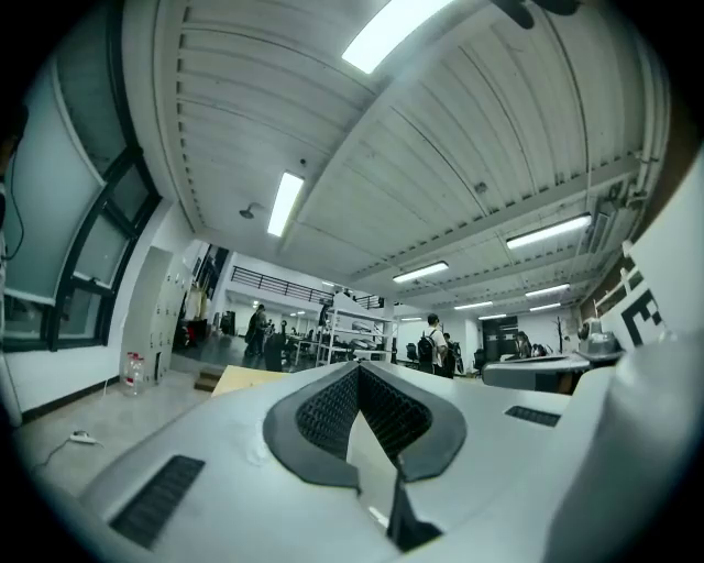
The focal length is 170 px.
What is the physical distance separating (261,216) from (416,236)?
2455 mm

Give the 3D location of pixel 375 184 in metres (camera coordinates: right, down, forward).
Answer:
(0.222, -1.067, 1.675)

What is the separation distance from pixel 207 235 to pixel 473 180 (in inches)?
173.29

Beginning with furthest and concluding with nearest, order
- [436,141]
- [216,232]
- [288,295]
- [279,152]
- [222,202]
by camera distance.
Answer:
[288,295], [216,232], [222,202], [279,152], [436,141]

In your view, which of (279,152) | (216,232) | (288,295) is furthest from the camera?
(288,295)

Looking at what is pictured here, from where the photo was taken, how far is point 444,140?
108.2 cm

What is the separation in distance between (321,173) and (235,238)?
2.515 m

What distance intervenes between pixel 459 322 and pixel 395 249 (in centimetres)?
453.7

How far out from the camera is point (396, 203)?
1909 millimetres

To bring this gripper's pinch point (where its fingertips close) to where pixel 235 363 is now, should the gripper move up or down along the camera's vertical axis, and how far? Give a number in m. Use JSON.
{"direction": "down", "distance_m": 1.720}

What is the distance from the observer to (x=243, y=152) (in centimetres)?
130.2

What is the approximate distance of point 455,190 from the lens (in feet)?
5.114

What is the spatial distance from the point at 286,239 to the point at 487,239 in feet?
10.666

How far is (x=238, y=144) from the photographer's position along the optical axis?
1.210 m

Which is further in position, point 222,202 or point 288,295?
point 288,295

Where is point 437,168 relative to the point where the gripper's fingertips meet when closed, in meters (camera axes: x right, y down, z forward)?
(0.801, -1.167, 1.261)

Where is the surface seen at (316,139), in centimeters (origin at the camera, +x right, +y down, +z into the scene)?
(-35.6, -129.4, 122.5)

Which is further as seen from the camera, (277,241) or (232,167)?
(277,241)

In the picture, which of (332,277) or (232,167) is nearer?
(232,167)

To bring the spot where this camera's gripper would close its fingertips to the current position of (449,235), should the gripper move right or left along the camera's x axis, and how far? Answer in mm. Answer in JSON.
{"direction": "right", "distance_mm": 1378}

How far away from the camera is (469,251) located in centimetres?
257.0

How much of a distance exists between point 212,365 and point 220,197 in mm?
2925

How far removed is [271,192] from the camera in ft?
6.171

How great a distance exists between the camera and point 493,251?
2408mm

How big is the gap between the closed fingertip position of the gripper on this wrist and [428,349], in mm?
2957

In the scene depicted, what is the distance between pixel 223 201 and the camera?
6.570 feet

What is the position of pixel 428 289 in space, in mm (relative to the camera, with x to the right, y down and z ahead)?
(2021, 241, 4399)
